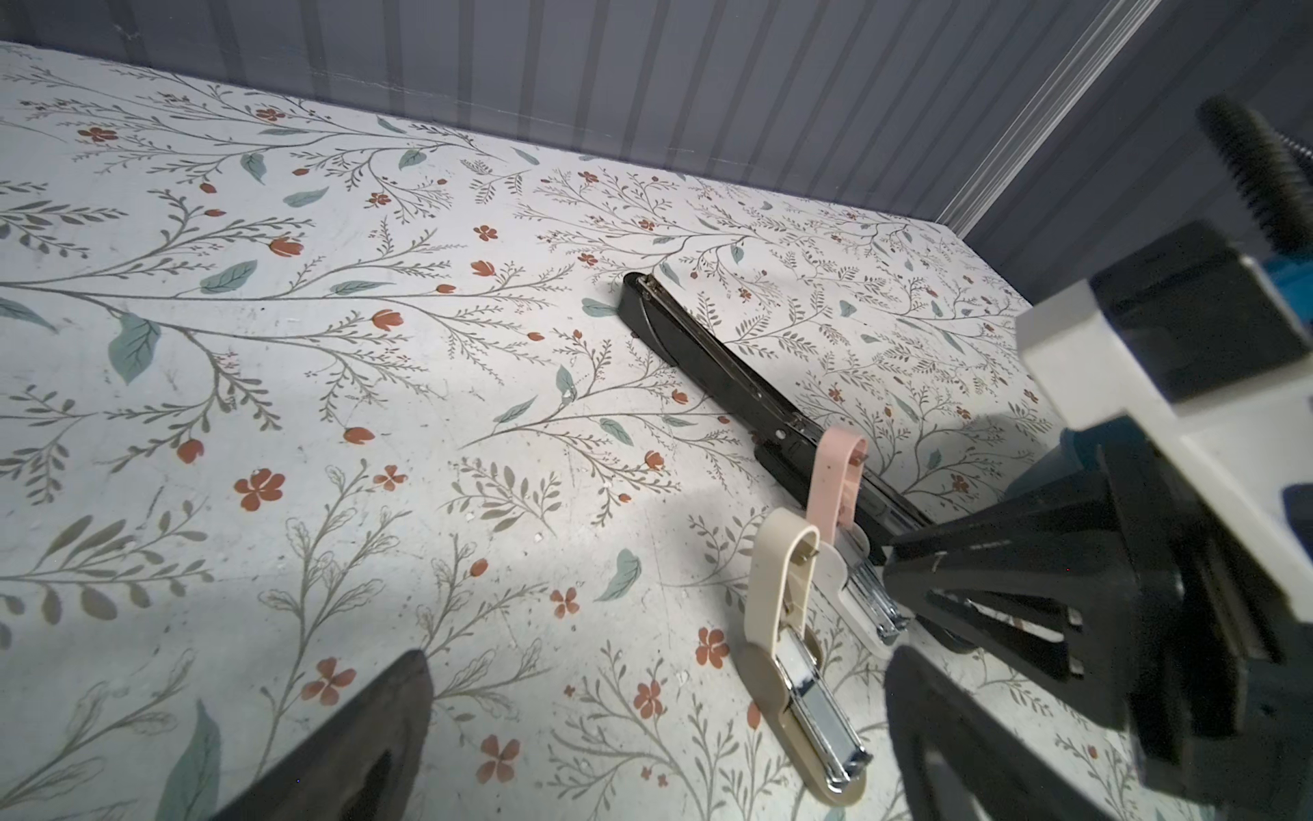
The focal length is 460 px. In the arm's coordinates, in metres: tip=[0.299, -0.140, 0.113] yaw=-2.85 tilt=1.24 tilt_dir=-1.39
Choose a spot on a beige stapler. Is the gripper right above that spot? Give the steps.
Beige stapler: pixel (788, 640)
Where the gripper would land: (568, 765)
Offset right in the picture ≈ 0.086 m
Offset up in the picture ≈ 0.041 m
Picture right, in the arm's axes = (cos(yaw), sin(yaw)) = (cos(-2.85), sin(-2.85)) = (-0.958, -0.287)
Picture up, in the arm's axes = (-sin(yaw), cos(yaw)) = (0.287, -0.958)
Move = offset right × picture right + offset up × picture up = 0.086 × (-0.958, -0.287) + 0.041 × (0.287, -0.958) = (-0.071, -0.064) m
Target = tip + move = (0.299, -0.140) + (-0.071, -0.064) = (0.228, -0.204) m
Distance to move = √((-0.071)² + (-0.064)²) = 0.096 m
Lined up (within 0.02 m)? 0.096 ≥ 0.02, so no
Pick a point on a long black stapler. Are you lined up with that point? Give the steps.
Long black stapler: pixel (710, 363)
Where the gripper would land: (568, 765)
Offset right in the picture ≈ 0.060 m
Offset up in the picture ≈ 0.191 m
Picture right, in the arm's axes = (cos(yaw), sin(yaw)) = (cos(-2.85), sin(-2.85)) = (-0.958, -0.287)
Picture up, in the arm's axes = (-sin(yaw), cos(yaw)) = (0.287, -0.958)
Move = offset right × picture right + offset up × picture up = 0.060 × (-0.958, -0.287) + 0.191 × (0.287, -0.958) = (-0.003, -0.200) m
Target = tip + move = (0.299, -0.140) + (-0.003, -0.200) = (0.296, -0.340) m
Distance to move = √((-0.003)² + (-0.200)²) = 0.200 m
Lined up (within 0.02 m)? 0.200 ≥ 0.02, so no
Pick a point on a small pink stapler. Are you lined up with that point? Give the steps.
Small pink stapler: pixel (842, 483)
Where the gripper would land: (568, 765)
Offset right in the picture ≈ 0.106 m
Offset up in the picture ≈ 0.096 m
Picture right, in the arm's axes = (cos(yaw), sin(yaw)) = (cos(-2.85), sin(-2.85)) = (-0.958, -0.287)
Picture up, in the arm's axes = (-sin(yaw), cos(yaw)) = (0.287, -0.958)
Move = offset right × picture right + offset up × picture up = 0.106 × (-0.958, -0.287) + 0.096 × (0.287, -0.958) = (-0.074, -0.122) m
Target = tip + move = (0.299, -0.140) + (-0.074, -0.122) = (0.225, -0.262) m
Distance to move = √((-0.074)² + (-0.122)²) = 0.143 m
Lined up (within 0.02 m)? 0.143 ≥ 0.02, so no
